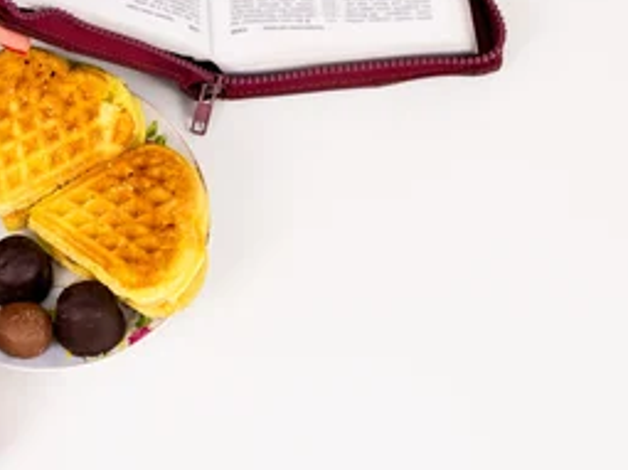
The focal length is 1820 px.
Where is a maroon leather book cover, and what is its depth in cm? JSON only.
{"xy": [301, 77], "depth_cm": 82.0}
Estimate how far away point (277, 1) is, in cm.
82.5
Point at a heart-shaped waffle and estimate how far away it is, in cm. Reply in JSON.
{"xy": [134, 227], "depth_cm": 75.9}
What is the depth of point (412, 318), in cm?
80.8
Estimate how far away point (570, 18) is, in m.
0.862
